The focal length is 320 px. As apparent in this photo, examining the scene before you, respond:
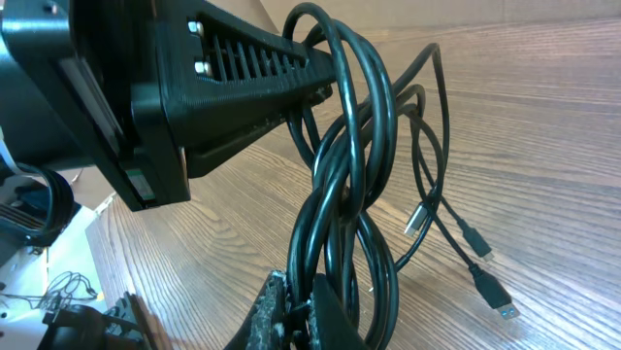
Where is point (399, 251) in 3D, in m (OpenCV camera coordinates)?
(0.110, 0.094, 0.378)

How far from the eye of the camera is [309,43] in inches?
5.67

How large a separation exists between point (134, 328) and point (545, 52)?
72.2cm

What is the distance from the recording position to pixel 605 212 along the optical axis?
0.30 m

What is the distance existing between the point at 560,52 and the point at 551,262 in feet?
1.01

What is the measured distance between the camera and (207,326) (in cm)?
45.3

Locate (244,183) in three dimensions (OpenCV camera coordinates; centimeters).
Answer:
(-12.4, 1.9, 61.3)

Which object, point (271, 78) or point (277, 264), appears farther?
point (277, 264)

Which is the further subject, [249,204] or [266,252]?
[249,204]

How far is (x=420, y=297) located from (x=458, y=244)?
7.3 cm

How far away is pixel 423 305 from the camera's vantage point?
331 millimetres

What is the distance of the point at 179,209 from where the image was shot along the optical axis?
2.200ft

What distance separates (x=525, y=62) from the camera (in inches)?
17.74

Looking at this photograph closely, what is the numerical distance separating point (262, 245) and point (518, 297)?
336 mm

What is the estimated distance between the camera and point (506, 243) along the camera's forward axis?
32.6 centimetres

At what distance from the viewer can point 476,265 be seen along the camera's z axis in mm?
322

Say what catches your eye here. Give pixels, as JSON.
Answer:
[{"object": "cables", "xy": [340, 195]}]

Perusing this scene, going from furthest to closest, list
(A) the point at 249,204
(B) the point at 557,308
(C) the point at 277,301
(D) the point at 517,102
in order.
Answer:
1. (A) the point at 249,204
2. (D) the point at 517,102
3. (B) the point at 557,308
4. (C) the point at 277,301
